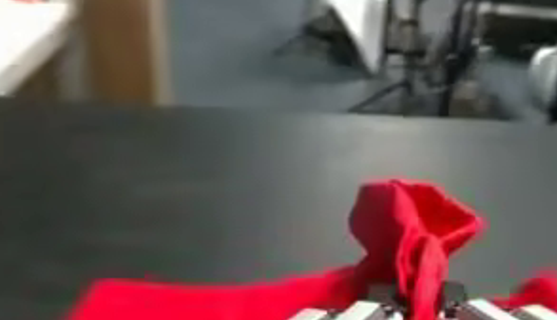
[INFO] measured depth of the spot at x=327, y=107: 282 centimetres
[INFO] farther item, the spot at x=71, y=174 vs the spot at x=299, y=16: the spot at x=299, y=16
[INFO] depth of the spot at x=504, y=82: 321 centimetres
